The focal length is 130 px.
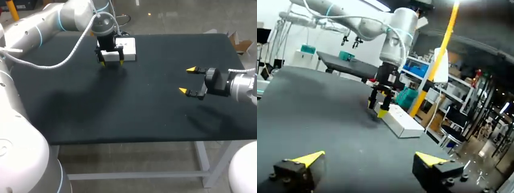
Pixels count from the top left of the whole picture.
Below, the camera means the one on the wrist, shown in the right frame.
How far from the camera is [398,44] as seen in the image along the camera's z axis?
1.369 ft

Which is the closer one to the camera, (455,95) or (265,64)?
(265,64)

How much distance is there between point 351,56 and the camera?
2255mm

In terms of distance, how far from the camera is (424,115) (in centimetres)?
284.2

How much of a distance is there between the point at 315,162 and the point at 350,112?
1.305 feet

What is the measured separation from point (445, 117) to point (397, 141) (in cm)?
134.9

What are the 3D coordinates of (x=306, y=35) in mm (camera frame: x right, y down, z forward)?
(-1735, -1442, 2282)

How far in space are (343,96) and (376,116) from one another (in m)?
0.185

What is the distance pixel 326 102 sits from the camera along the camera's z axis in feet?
1.460

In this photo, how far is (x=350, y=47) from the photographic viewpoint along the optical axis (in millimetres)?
3015

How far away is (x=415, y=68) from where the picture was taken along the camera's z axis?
317.0cm

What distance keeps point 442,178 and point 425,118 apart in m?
2.612

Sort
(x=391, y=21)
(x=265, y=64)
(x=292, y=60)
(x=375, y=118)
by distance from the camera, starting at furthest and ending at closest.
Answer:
1. (x=292, y=60)
2. (x=265, y=64)
3. (x=375, y=118)
4. (x=391, y=21)

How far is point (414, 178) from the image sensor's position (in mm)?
277

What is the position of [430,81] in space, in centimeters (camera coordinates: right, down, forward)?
(29.5, -9.9, 79.6)

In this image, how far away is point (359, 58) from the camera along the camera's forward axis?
3.274 m

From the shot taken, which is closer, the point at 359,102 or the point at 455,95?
the point at 359,102
